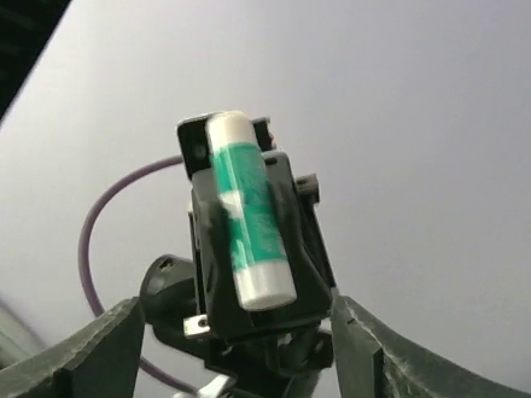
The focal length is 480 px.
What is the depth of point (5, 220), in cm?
80.4
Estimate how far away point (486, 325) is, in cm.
68.9
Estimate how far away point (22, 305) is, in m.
0.829
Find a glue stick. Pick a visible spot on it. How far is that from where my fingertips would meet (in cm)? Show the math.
Where the fingertips would meet: pixel (236, 308), depth ≈ 14.9 cm
Glue stick: pixel (260, 263), depth ≈ 15.9 cm
Ahead = object depth - fingertip depth = 15.9 - 14.9 = 1.0 cm
Right of the fingertips ≈ 0.8 cm
Down from the fingertips ≈ -1.4 cm
Distance = √(ahead² + right² + down²) = √(1.0² + 0.8² + (-1.4)²) = 1.9 cm
